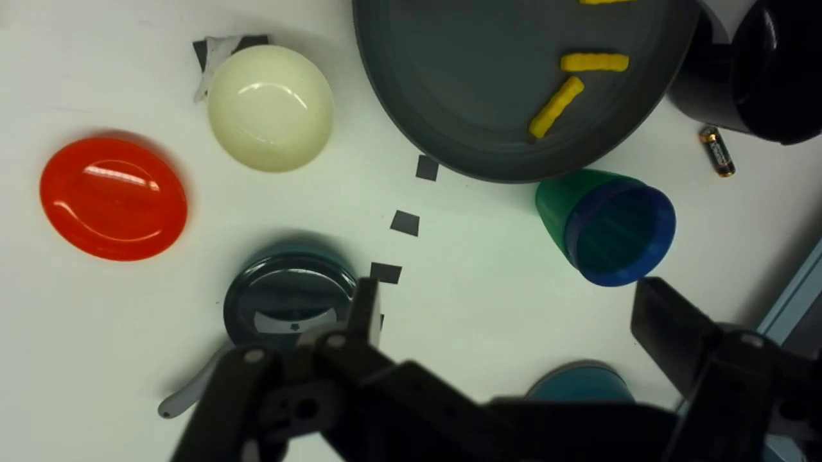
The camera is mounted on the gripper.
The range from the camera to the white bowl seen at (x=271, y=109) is 34 centimetres.
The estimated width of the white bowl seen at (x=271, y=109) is 8 centimetres.
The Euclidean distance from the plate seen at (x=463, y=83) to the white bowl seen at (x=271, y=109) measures 15 centimetres.
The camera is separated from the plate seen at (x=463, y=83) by 36 centimetres.
